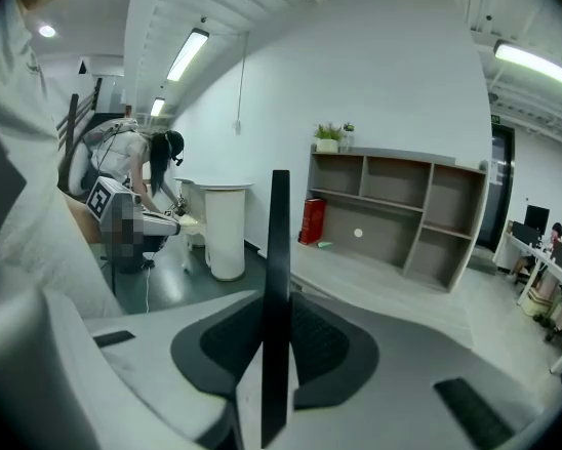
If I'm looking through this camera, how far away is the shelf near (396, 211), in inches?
27.4 in.
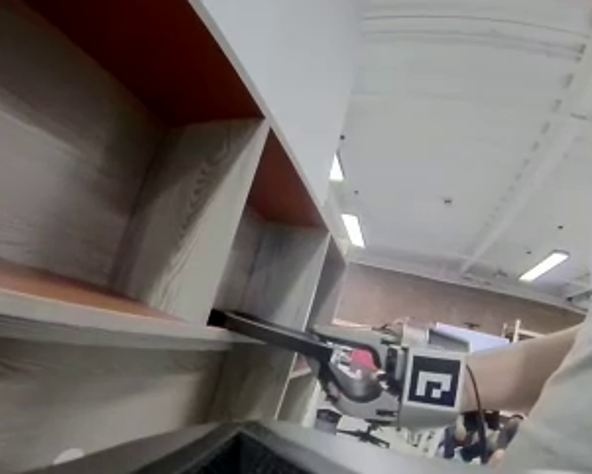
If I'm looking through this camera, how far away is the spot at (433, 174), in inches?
128.5 in.
